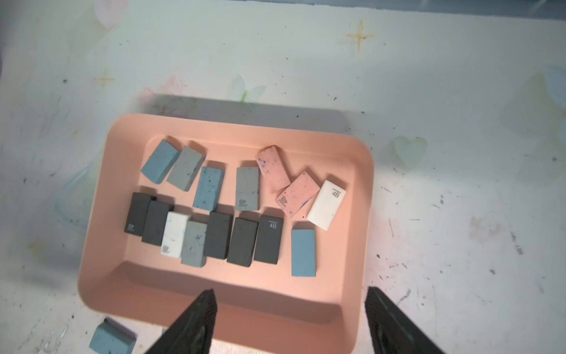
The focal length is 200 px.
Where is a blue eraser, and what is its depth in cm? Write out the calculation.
Location: (303, 252)
Opposite edges: (291, 253), (315, 253)
Size in the image = 315 - 291 = 24 px
Real size ≈ 2.5 cm
Depth = focal length × real size / size in the image = 200 × 2.5 / 24 = 20.8 cm
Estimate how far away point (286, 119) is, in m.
0.235
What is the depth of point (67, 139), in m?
0.265
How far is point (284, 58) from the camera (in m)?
0.245
